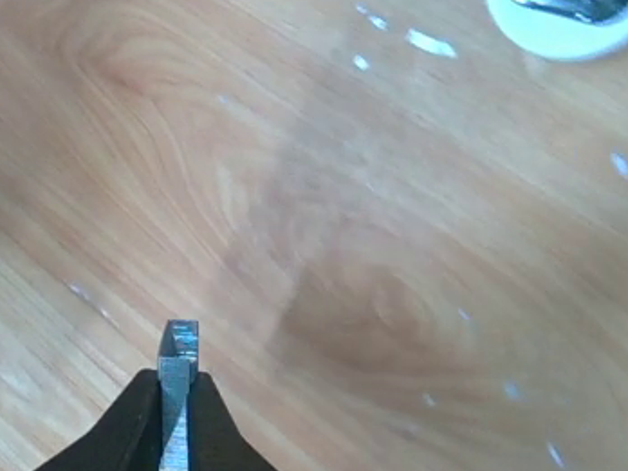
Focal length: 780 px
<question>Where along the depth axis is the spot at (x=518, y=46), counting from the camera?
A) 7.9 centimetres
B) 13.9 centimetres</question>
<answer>B) 13.9 centimetres</answer>
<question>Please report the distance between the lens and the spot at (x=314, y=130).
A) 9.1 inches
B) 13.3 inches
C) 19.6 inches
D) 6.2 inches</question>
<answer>D) 6.2 inches</answer>
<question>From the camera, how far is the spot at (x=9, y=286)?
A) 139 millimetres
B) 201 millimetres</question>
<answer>B) 201 millimetres</answer>
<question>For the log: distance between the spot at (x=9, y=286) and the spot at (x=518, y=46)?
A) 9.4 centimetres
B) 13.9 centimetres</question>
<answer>B) 13.9 centimetres</answer>
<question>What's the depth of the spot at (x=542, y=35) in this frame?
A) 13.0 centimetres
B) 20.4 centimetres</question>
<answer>A) 13.0 centimetres</answer>
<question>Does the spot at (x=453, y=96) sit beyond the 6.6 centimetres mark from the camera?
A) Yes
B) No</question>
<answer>A) Yes</answer>
